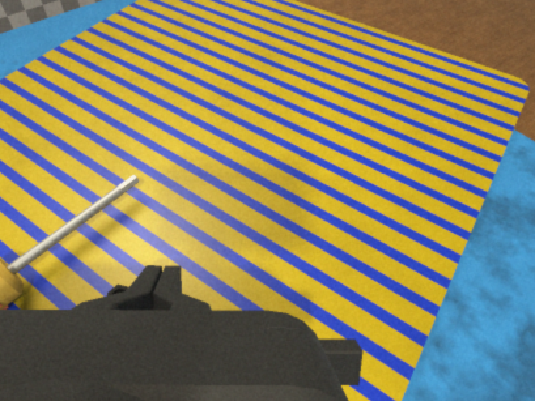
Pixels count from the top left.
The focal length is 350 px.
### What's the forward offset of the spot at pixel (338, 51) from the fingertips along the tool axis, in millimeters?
Roughly 140mm.

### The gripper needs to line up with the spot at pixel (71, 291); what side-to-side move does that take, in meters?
0.042m left.

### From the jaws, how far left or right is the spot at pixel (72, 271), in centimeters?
4.4cm left.

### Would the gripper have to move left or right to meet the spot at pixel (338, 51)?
Right.

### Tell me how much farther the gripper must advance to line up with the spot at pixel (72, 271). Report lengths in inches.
Roughly 0.7in.

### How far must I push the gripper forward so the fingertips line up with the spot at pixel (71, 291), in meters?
Roughly 0.010m.

